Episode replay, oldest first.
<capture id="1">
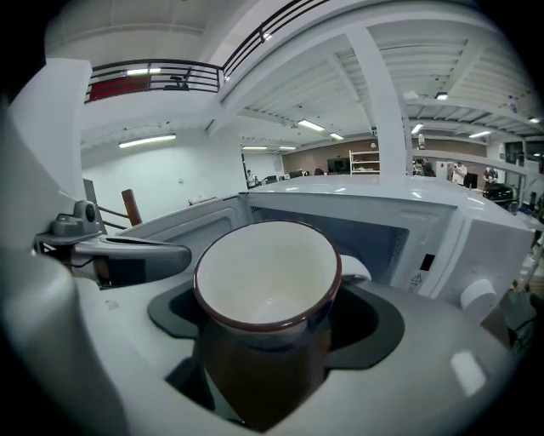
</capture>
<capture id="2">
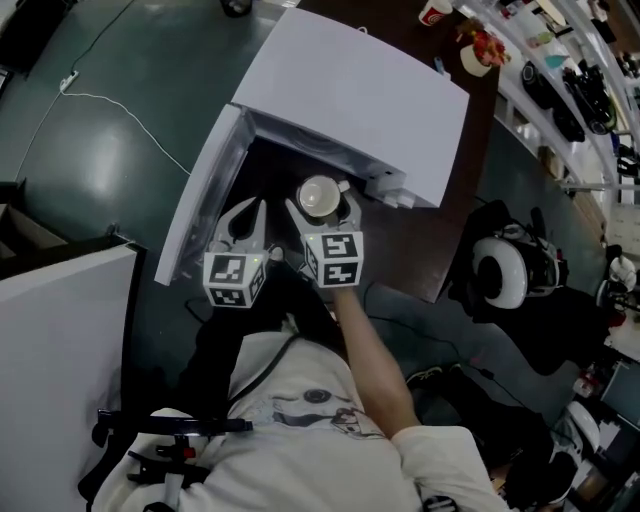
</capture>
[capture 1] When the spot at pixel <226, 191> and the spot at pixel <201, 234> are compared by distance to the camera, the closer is the spot at pixel <201, 234>.
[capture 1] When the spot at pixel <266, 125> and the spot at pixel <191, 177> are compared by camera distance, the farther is the spot at pixel <266, 125>.
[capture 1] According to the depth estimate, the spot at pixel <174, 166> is 253 cm from the camera.
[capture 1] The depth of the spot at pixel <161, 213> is 248 cm.
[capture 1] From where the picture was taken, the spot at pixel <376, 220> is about 11 cm away.
